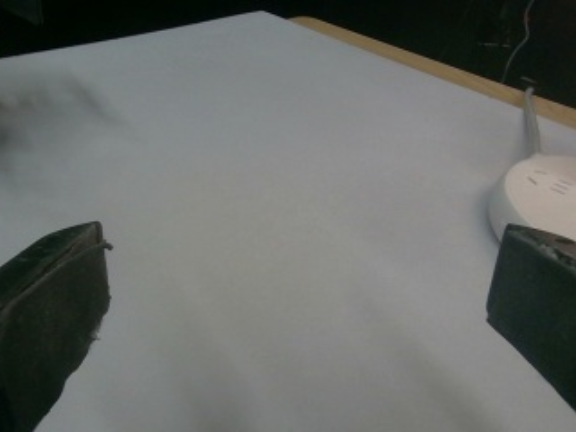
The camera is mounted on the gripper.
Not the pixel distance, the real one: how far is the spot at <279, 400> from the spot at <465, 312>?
11.1 cm
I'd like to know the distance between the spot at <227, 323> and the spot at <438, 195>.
18.0 cm
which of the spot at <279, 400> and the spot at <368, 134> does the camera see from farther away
the spot at <368, 134>
